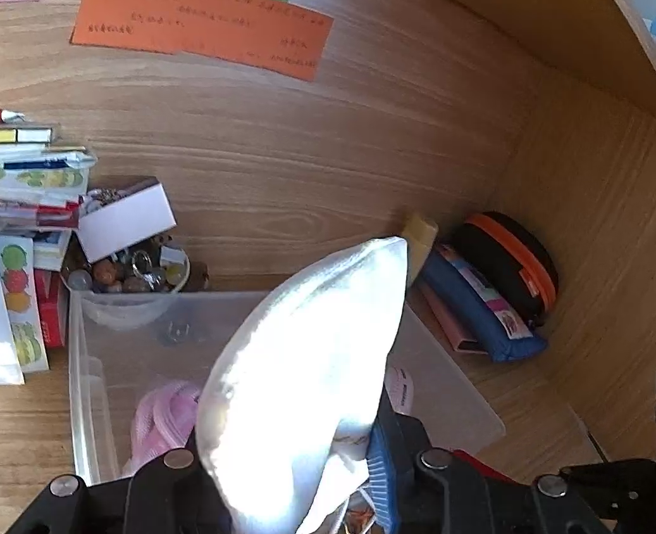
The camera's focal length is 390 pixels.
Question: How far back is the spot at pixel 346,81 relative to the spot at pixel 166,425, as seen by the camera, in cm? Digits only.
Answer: 13.5

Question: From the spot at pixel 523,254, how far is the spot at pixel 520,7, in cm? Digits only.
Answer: 27.5

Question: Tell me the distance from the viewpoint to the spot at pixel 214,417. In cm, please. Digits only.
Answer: 7.8

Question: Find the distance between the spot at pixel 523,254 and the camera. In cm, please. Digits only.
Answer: 41.8

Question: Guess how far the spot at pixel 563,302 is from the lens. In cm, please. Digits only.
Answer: 42.7

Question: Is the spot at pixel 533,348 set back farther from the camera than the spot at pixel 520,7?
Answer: Yes.

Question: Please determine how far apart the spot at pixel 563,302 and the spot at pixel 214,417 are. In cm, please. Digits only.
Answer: 47.6

